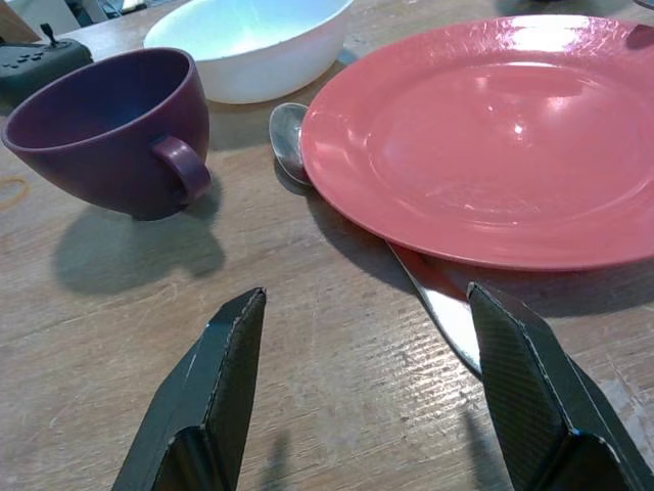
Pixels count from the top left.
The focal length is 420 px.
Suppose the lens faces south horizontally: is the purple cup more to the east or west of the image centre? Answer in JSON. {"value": "east"}
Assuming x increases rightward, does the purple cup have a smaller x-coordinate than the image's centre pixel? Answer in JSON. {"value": "yes"}
